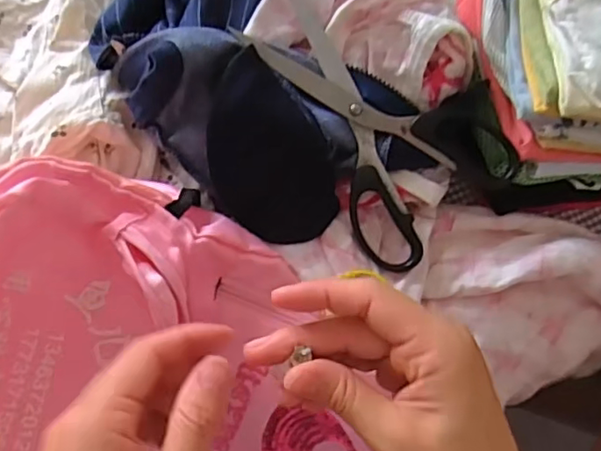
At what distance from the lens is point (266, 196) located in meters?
0.384

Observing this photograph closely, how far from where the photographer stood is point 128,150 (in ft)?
1.363

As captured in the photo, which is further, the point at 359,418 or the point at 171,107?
the point at 171,107

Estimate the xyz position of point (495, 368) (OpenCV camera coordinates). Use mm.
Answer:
(128, 93, 409)

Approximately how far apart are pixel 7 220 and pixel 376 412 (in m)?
0.209

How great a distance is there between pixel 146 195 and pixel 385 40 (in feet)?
0.607

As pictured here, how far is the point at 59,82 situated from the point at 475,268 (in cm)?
32.4

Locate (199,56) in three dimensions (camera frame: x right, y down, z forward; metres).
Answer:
(-0.065, -0.107, 0.360)

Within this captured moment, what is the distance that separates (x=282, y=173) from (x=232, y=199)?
3.7 centimetres

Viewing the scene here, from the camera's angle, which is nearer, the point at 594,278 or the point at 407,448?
the point at 407,448

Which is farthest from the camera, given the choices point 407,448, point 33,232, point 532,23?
point 532,23

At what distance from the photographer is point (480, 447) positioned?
259 millimetres

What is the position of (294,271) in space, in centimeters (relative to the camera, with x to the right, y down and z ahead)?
(-0.5, 2.9, 38.7)

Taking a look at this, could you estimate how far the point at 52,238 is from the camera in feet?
1.086

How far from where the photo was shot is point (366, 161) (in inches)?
15.28

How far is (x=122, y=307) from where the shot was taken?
1.195ft

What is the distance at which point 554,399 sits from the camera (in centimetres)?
73.4

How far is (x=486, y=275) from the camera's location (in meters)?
0.396

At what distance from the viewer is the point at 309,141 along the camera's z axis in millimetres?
375

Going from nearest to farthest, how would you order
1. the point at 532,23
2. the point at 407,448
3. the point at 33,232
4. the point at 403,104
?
1. the point at 407,448
2. the point at 33,232
3. the point at 532,23
4. the point at 403,104

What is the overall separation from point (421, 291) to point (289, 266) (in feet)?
0.283

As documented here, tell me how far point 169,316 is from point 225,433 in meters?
0.093
